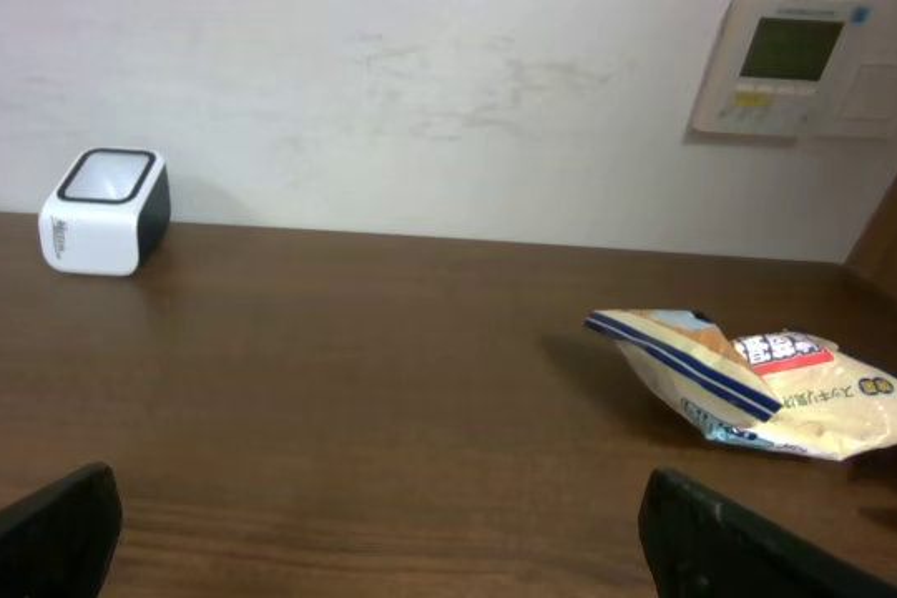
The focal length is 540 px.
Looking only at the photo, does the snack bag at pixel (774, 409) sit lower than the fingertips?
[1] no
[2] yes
1
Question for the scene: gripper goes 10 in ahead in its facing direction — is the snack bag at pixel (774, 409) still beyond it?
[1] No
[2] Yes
1
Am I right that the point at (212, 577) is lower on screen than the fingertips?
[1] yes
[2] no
1
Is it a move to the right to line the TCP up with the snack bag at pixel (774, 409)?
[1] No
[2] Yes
2
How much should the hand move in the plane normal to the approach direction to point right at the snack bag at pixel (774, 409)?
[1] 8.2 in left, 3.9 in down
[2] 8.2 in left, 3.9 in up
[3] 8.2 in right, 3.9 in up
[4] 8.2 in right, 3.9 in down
4
